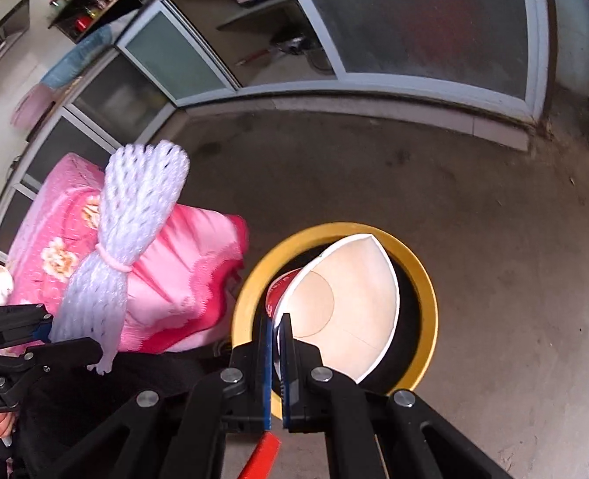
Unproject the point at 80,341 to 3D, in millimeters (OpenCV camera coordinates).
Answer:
(-129, 60, 115)

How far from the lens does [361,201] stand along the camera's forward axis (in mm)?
708

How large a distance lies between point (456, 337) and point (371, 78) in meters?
0.729

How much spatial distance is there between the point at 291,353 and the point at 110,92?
5.528 feet

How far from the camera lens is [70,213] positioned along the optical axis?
0.788 ft

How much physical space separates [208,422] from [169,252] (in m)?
0.340

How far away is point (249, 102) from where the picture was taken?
1.122 meters

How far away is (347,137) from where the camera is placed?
0.842 metres

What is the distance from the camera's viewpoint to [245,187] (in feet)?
3.066

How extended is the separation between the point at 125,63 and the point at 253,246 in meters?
1.375

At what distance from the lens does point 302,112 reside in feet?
3.327

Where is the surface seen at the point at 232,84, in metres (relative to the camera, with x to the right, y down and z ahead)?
(-0.259, -0.694, 1.028)

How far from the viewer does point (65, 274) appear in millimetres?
227

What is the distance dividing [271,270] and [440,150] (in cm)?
61.8

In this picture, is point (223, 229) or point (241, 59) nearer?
point (223, 229)

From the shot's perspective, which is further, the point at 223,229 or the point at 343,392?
the point at 223,229

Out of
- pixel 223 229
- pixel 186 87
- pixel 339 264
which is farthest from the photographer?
pixel 186 87

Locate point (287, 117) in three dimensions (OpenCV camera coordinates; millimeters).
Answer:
(-24, -504, 1034)

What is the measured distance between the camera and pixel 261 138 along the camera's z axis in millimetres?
1041

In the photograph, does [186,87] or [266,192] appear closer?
[266,192]

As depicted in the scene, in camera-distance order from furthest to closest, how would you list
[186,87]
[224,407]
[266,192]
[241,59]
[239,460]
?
[186,87] → [241,59] → [266,192] → [239,460] → [224,407]

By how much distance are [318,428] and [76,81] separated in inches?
66.52

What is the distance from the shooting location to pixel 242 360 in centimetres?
9.1
